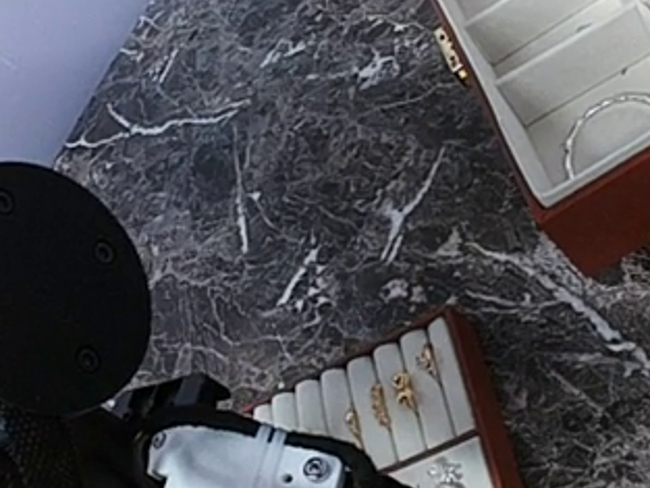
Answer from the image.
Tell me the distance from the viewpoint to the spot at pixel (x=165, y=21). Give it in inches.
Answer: I'd estimate 27.1 in.
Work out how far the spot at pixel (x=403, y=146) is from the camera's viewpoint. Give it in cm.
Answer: Depth: 40.1 cm.
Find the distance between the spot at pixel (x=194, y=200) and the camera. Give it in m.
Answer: Somewhere near 0.509 m.
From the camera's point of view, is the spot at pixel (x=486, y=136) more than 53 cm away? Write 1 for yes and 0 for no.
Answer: 0
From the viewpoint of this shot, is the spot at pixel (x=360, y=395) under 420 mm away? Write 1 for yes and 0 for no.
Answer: 1
